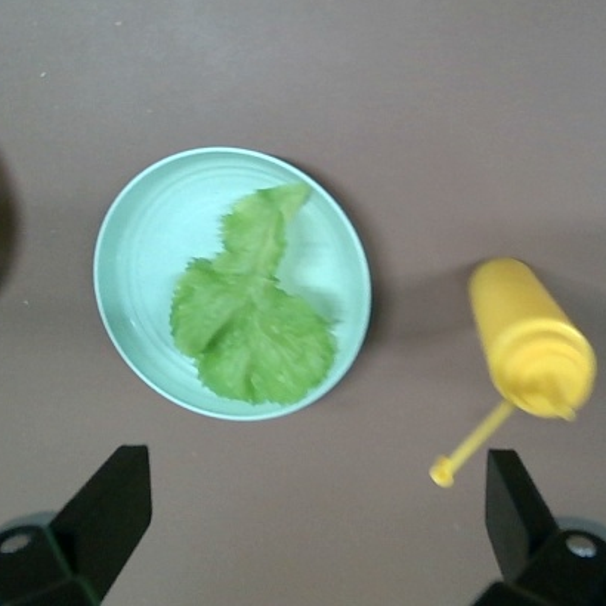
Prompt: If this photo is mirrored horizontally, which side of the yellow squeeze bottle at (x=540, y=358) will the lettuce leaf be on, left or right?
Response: right

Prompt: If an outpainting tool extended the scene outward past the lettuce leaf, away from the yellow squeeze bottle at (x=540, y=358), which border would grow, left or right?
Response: left

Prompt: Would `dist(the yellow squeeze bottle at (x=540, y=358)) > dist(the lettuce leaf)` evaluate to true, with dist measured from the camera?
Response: no

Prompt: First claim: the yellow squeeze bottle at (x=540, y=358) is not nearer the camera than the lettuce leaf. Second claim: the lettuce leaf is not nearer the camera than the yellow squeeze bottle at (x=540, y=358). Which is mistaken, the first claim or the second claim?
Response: the first claim

